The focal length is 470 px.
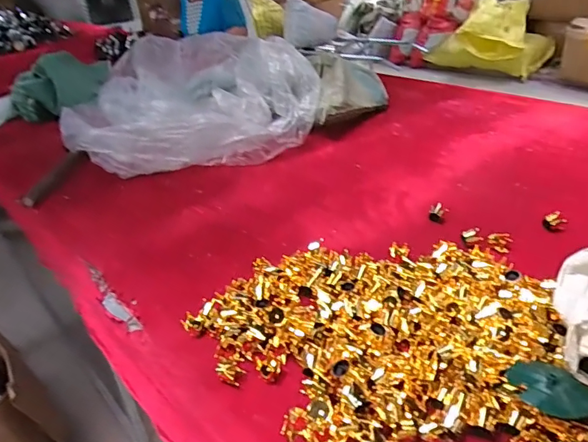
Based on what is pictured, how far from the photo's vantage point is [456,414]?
45.9 centimetres

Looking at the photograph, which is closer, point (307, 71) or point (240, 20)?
point (307, 71)

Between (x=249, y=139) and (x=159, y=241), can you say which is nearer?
(x=159, y=241)

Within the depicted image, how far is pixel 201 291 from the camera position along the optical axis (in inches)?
26.87

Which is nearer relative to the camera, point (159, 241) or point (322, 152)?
point (159, 241)

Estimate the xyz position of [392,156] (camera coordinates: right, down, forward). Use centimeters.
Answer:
(22.6, -14.8, 107.5)

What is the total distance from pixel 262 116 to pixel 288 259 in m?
0.570

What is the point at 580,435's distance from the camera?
0.435m

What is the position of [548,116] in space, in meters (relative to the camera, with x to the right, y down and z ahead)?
(0.645, -0.265, 1.193)

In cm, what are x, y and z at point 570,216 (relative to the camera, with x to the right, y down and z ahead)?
(46.2, -0.8, 78.7)

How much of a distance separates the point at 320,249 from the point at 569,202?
46.2 cm

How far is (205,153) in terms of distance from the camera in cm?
115.7

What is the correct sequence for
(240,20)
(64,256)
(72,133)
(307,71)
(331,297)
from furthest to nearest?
(240,20) > (307,71) > (72,133) > (64,256) > (331,297)

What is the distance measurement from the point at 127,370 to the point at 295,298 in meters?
0.264

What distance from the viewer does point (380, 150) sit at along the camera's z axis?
1.105 m

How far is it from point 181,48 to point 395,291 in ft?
3.324

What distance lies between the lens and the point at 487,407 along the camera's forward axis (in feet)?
1.521

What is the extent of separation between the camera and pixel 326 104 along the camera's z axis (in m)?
1.170

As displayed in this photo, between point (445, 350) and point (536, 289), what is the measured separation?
18.9 centimetres

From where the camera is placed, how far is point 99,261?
76.5cm

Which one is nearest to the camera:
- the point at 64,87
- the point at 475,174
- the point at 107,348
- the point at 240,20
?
the point at 107,348

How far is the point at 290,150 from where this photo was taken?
3.693 ft

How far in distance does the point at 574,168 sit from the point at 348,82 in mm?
592
